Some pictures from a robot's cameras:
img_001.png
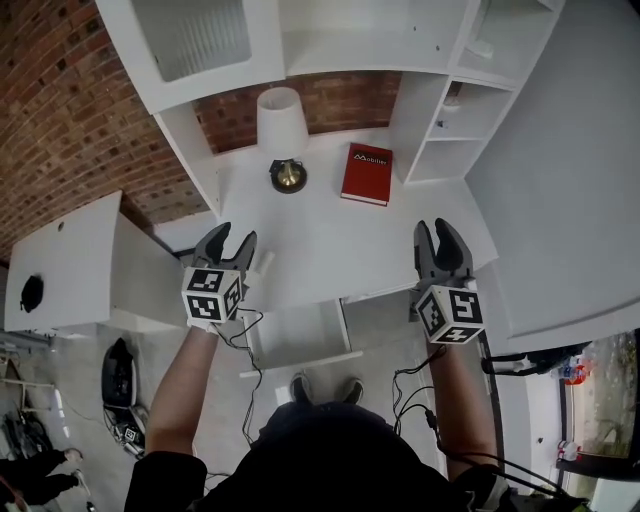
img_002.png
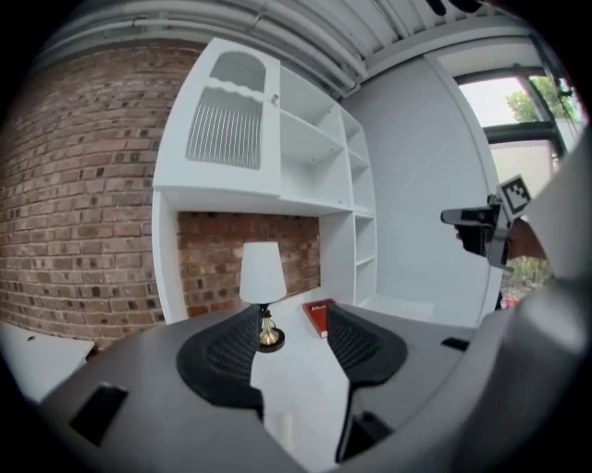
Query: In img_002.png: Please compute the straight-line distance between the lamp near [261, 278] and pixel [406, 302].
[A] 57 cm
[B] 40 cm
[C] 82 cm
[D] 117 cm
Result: [C] 82 cm
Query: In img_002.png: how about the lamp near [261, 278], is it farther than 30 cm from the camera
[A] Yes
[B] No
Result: [A] Yes
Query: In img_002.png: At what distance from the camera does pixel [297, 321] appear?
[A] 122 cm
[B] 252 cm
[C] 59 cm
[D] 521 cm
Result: [C] 59 cm
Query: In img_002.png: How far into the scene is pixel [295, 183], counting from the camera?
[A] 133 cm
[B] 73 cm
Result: [B] 73 cm
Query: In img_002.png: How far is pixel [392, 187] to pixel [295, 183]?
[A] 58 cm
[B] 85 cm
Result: [B] 85 cm
